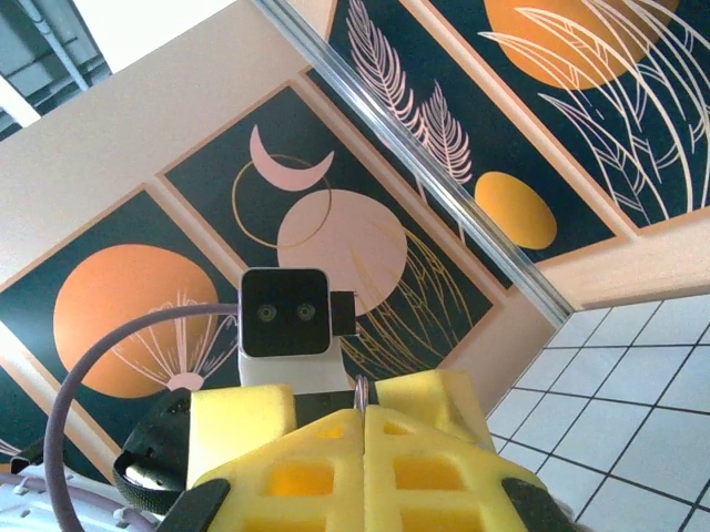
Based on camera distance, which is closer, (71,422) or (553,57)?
(553,57)

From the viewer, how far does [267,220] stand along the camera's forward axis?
824 millimetres

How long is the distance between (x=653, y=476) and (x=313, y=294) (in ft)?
1.415

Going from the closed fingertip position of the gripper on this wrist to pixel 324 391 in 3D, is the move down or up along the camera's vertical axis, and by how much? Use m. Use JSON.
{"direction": "down", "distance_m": 0.020}

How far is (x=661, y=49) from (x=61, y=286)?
89.6cm

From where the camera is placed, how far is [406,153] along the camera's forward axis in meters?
0.890

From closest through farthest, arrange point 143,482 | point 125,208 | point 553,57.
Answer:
point 143,482 < point 553,57 < point 125,208

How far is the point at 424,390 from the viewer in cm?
13.1

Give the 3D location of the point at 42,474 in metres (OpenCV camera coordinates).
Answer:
(-0.243, 0.159, 0.338)

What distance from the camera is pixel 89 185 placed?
2.498 feet

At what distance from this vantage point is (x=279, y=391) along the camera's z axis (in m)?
0.112

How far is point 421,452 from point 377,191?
32.75 inches

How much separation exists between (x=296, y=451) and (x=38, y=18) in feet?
10.747

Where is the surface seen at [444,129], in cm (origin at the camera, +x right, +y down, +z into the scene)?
(16.4, -25.9, 80.0)

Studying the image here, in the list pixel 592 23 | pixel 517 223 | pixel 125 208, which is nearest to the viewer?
pixel 592 23

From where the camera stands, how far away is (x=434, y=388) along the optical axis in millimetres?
126

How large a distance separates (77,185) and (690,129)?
2.965ft

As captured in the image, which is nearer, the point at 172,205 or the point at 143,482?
the point at 143,482

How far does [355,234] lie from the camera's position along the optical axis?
855 millimetres

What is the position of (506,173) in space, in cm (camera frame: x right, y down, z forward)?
(26.4, -16.9, 76.1)

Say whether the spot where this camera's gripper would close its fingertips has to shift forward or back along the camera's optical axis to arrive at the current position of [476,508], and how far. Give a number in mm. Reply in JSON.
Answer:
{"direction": "back", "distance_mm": 36}

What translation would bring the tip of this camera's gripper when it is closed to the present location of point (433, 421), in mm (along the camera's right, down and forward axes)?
(20, 9, 31)

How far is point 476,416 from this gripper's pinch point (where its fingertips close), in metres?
0.051

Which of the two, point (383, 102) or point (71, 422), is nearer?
point (71, 422)

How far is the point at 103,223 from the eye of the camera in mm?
757

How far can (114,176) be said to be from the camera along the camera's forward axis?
774 mm

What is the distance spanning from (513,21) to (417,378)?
1.912 ft
